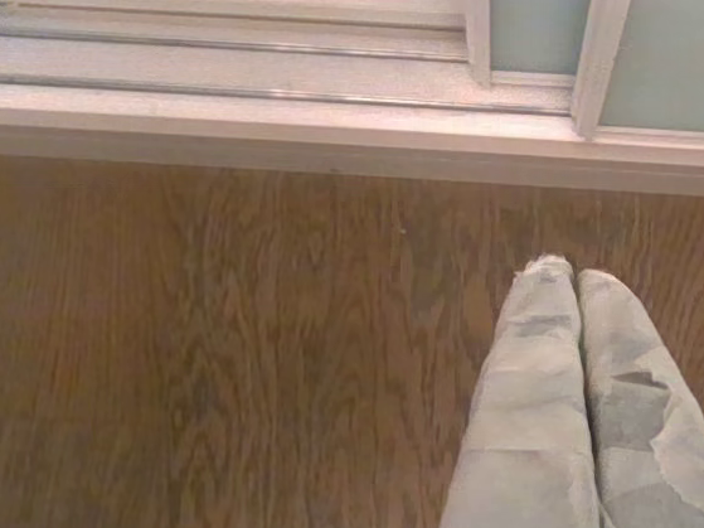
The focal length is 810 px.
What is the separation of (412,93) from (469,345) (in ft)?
0.702

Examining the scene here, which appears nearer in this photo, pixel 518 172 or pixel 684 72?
pixel 684 72

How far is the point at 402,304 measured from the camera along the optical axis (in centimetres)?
69.4

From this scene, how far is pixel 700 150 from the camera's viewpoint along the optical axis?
63.4 cm

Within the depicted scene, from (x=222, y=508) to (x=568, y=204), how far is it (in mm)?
396

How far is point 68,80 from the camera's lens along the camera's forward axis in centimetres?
72.0

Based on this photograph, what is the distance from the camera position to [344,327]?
2.277 ft

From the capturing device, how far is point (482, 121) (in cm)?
67.1

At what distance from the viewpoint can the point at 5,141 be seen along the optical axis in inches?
30.27

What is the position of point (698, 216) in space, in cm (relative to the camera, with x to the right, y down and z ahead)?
(31.9, -4.5, 70.9)

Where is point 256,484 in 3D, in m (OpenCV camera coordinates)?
(-0.076, 0.180, 0.661)

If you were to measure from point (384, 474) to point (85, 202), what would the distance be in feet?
1.170

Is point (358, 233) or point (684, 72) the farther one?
point (358, 233)

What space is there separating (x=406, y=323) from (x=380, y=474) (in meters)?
0.129

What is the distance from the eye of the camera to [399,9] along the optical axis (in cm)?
68.5

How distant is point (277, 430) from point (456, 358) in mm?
159

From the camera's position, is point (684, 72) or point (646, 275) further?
point (646, 275)

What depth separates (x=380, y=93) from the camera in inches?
26.83

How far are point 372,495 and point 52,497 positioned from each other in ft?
0.841

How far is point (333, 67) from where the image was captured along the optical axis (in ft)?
2.276

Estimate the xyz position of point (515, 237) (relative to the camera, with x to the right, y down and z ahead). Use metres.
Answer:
(0.147, -0.023, 0.711)
